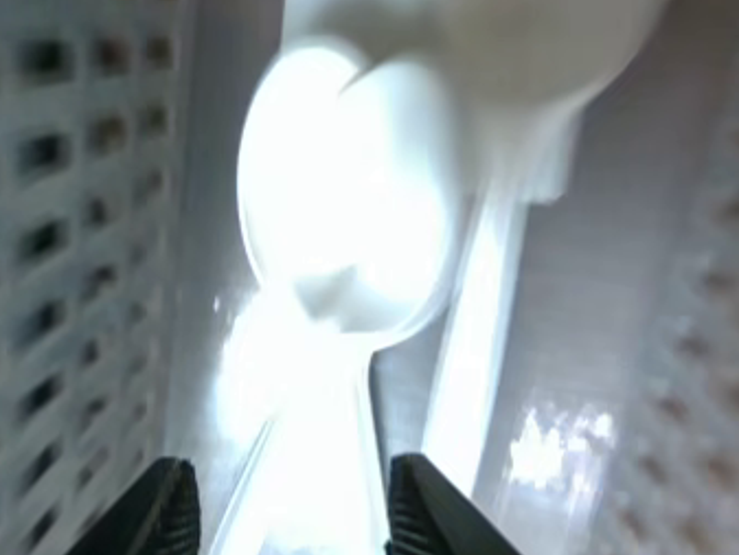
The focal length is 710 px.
Which of these is closer to the viewer: pixel (345, 374) or pixel (680, 69)? Format: JSON
Answer:
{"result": "pixel (680, 69)"}
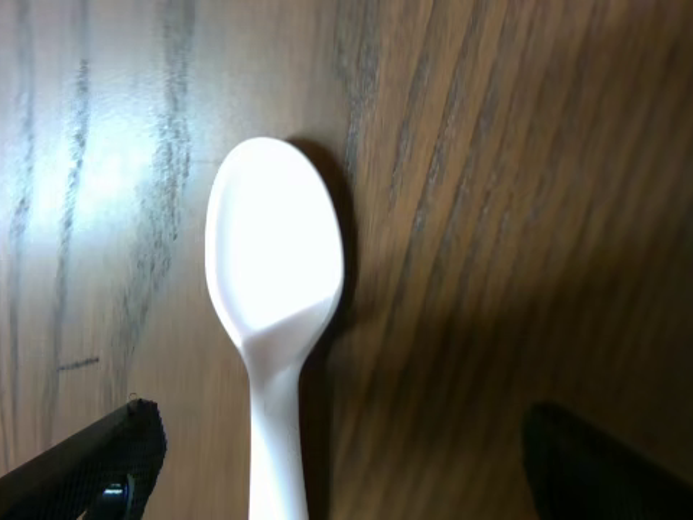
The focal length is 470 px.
Which of these is closer to the viewer: pixel (52, 428) or pixel (351, 152)? Format: JSON
Answer:
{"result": "pixel (351, 152)"}
